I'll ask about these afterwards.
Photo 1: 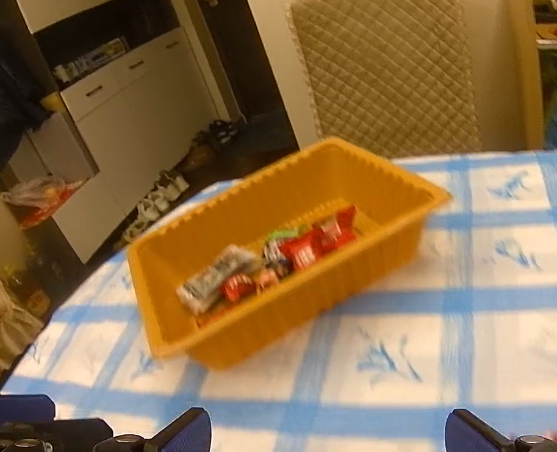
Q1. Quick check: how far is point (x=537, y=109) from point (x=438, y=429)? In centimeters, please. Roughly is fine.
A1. 83 cm

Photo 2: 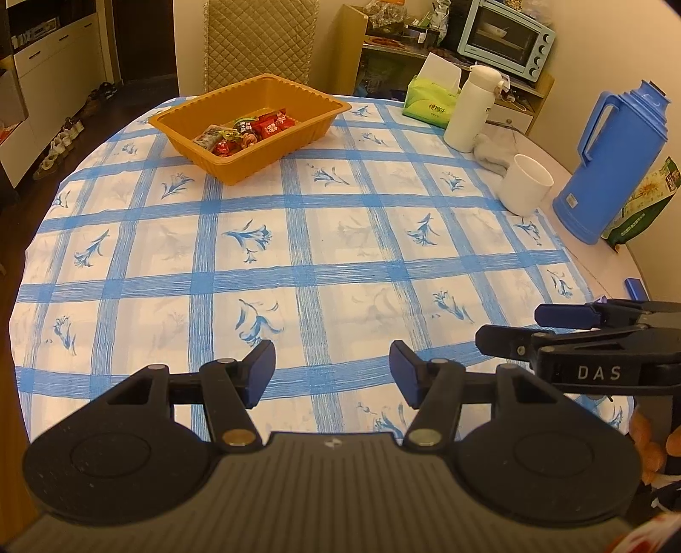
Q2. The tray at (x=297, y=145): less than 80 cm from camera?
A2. Yes

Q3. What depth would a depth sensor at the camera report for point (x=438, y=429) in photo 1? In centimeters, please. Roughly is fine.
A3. 26 cm

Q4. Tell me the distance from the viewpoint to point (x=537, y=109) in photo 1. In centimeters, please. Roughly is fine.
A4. 84 cm

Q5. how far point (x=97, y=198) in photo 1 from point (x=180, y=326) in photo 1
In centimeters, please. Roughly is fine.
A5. 209 cm

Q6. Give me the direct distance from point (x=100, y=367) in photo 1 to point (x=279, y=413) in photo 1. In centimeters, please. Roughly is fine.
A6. 22 cm

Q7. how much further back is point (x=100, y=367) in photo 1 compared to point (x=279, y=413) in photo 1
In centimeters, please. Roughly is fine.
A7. 12 cm

